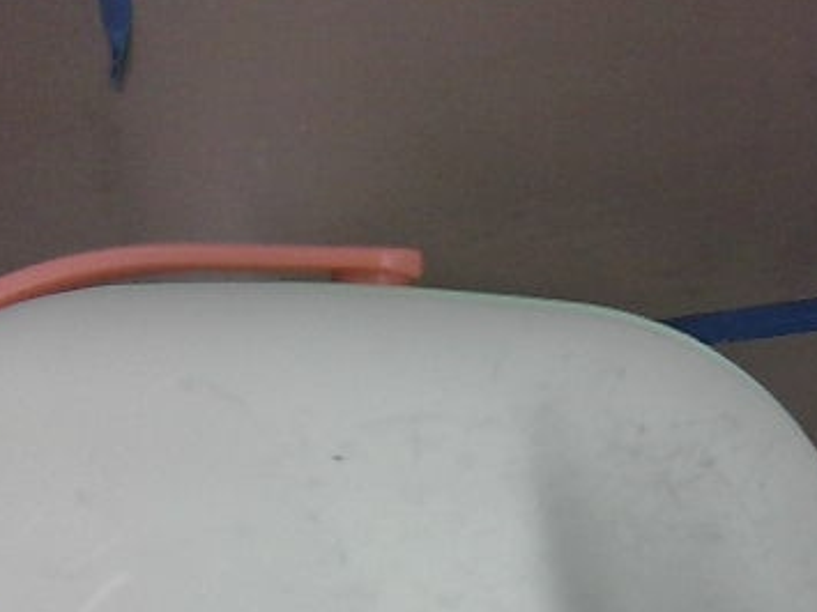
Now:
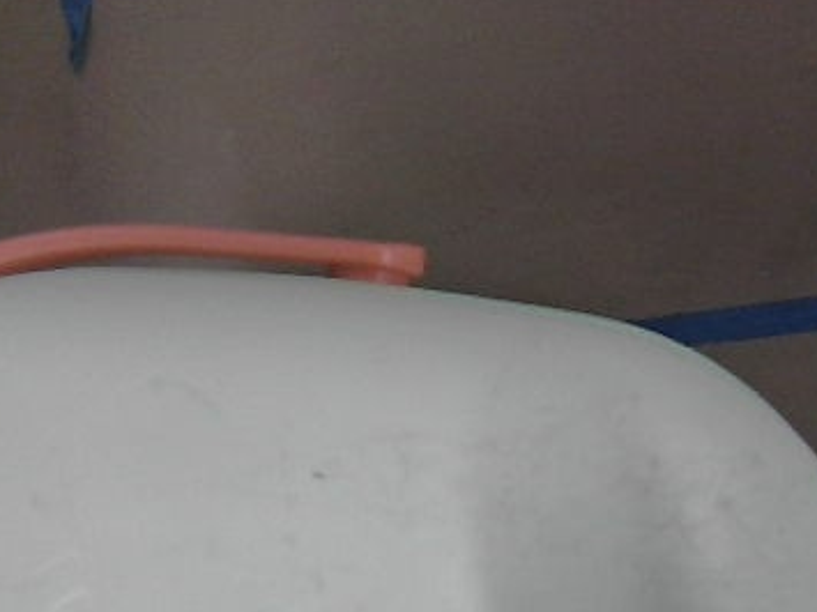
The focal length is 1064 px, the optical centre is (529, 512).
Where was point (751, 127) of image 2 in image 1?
[763, 135]
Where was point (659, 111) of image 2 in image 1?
[674, 121]
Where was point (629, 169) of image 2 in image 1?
[645, 176]
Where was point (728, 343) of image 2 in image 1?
[741, 343]
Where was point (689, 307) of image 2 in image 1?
[704, 308]
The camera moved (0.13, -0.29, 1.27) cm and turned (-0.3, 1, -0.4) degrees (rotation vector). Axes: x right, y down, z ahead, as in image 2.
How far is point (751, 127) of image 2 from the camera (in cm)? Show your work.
Match in image 1: (763, 135)
Lens distortion: small
With the camera's turn undone = (763, 135) rotated by (0.3, -1, 0.4) degrees = (747, 132)
Shift in y = 132 - 127 = 5 px, too small to triangulate
Depth by eye ≈ 31.0 cm
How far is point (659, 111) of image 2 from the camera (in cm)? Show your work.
Match in image 1: (674, 121)
Lens distortion: small
With the camera's turn undone = (674, 121) rotated by (0.3, -1, 0.4) degrees = (658, 117)
Shift in y = 117 - 111 = 6 px, too small to triangulate
Depth by eye ≈ 31.1 cm
